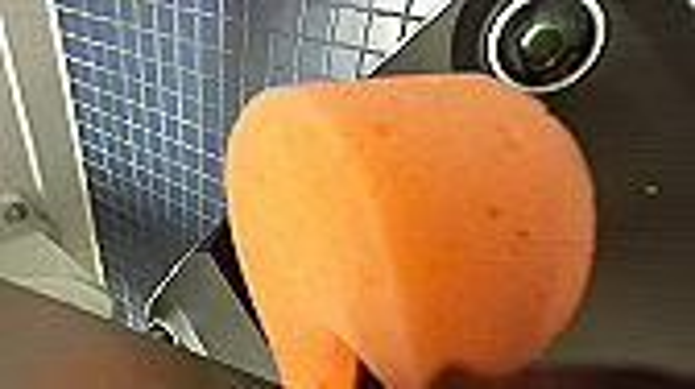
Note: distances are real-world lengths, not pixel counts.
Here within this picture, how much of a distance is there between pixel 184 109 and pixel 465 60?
2.124 ft

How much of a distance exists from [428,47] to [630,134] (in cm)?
12.3

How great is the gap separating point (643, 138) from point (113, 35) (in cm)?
88.4

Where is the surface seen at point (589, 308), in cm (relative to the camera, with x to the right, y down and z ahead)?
(15.6, 6.9, 22.3)

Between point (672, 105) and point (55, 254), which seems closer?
point (672, 105)

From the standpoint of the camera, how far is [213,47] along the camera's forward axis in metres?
0.636

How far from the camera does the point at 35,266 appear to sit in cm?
81.2

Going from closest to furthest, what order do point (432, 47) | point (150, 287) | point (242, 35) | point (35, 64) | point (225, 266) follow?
point (432, 47) < point (225, 266) < point (242, 35) < point (35, 64) < point (150, 287)

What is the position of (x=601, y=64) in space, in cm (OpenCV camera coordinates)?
(13.4, -6.8, 18.1)

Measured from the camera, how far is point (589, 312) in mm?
224

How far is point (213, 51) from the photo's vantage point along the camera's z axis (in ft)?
2.097

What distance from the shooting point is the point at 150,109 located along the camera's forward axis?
2.532ft

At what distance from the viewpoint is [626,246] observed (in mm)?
203

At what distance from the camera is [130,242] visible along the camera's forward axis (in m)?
1.019

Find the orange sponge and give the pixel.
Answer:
(415,225)

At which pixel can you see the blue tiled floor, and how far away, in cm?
(150, 126), 79.2 cm

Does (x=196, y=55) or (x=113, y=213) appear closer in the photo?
(x=196, y=55)

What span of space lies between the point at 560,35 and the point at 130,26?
0.786m

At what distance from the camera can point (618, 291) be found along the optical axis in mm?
213
